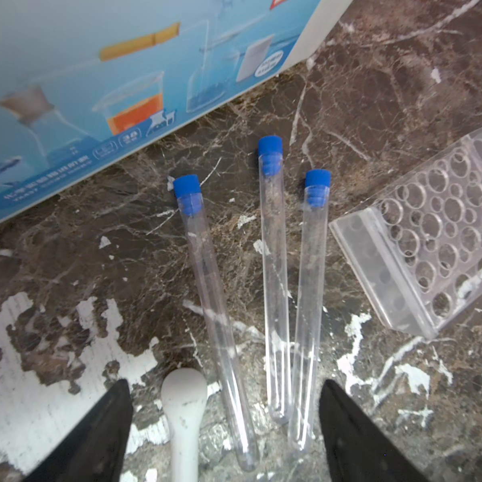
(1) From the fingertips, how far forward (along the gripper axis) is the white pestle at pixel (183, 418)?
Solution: roughly 2.3 centimetres
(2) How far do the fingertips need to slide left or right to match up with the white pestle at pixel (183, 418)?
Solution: 1.9 centimetres to the left
